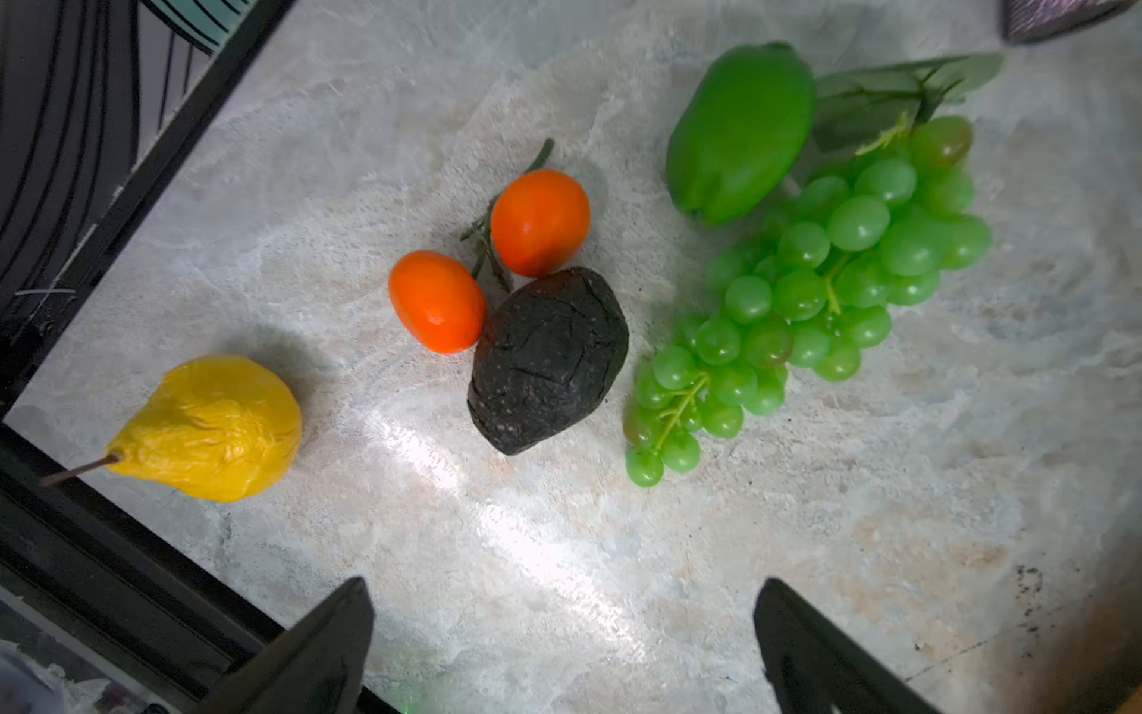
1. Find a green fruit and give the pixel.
[741, 130]
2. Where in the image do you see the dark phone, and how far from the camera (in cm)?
There isn't a dark phone in this view.
